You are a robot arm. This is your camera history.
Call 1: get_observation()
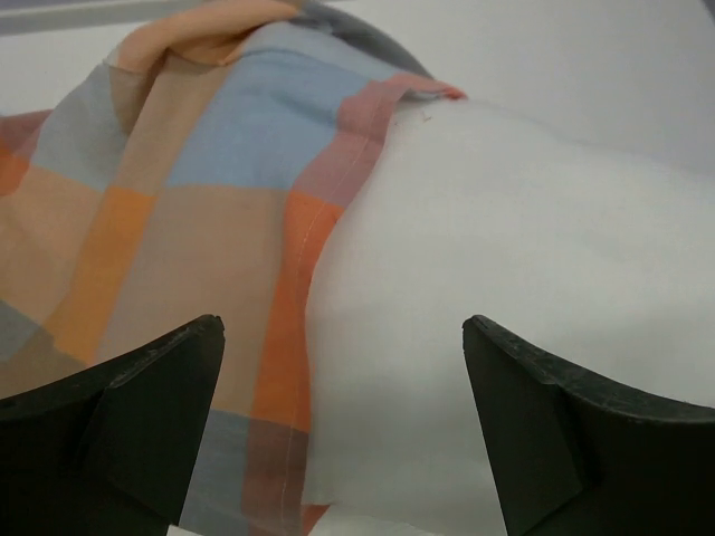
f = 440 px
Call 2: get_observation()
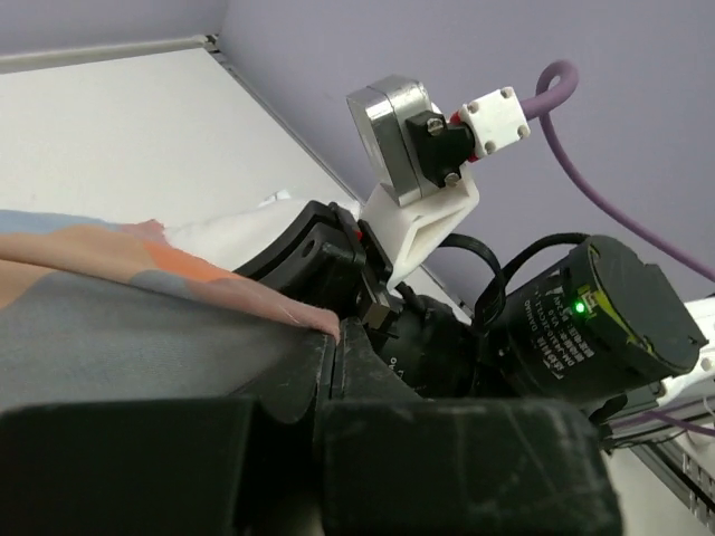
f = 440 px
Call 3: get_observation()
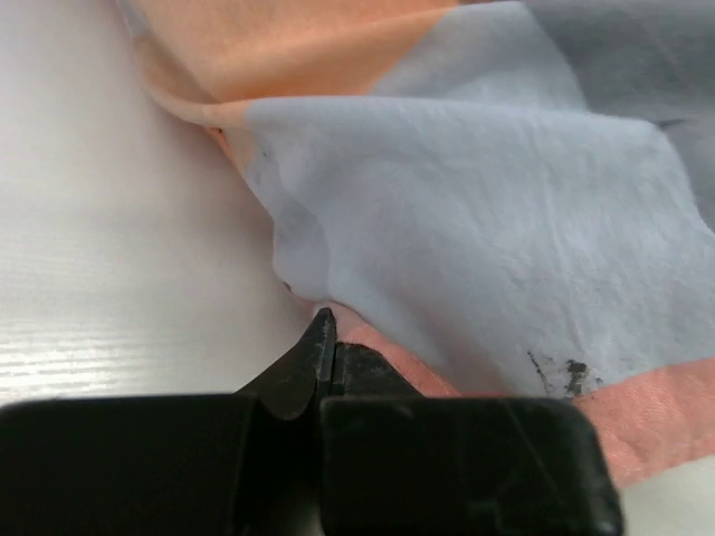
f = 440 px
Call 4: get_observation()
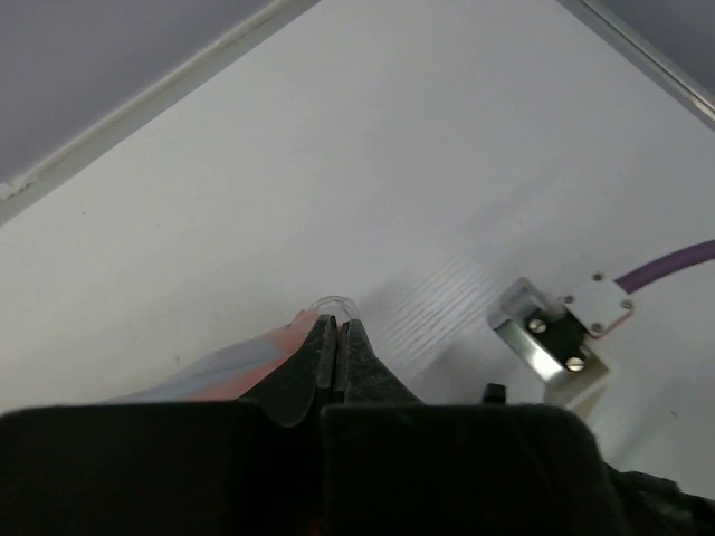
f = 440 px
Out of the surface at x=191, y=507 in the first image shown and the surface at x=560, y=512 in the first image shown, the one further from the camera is the surface at x=191, y=507 in the first image shown.
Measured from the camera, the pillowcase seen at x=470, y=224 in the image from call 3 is 12.2 cm away.
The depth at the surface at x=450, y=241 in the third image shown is 12.1 cm.
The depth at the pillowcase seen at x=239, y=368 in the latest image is 32.4 cm.
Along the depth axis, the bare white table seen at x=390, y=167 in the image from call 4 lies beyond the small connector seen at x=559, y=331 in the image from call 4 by 18.1 cm.
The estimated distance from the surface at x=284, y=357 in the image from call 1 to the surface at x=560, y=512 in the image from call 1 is 15.0 cm.
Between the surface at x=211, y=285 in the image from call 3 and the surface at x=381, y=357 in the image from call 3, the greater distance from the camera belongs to the surface at x=211, y=285 in the image from call 3.
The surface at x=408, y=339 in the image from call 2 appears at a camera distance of 18.3 cm.
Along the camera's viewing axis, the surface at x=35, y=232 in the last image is 36.1 cm out.
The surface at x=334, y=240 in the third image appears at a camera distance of 14.5 cm.
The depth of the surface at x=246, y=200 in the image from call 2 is 64.3 cm.
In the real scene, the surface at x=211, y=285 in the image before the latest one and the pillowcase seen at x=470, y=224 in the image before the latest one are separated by 14.8 cm, point to point.
